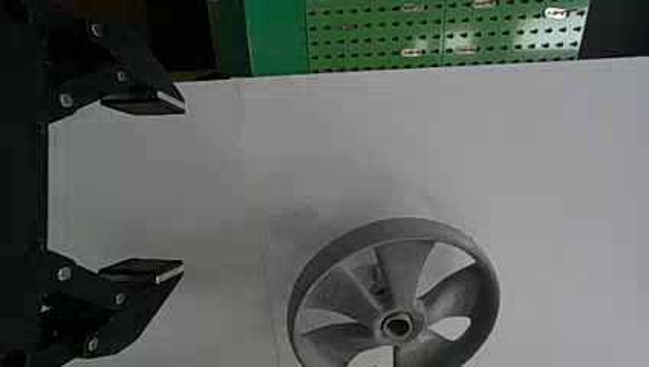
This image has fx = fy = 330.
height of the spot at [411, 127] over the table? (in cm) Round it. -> 0 cm.
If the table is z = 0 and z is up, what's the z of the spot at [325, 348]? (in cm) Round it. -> 10 cm.
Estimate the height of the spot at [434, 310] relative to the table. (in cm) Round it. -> 9 cm.
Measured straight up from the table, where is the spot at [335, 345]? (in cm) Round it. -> 10 cm.
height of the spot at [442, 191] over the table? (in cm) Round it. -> 0 cm.
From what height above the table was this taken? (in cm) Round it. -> 44 cm.
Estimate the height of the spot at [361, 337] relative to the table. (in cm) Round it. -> 10 cm.
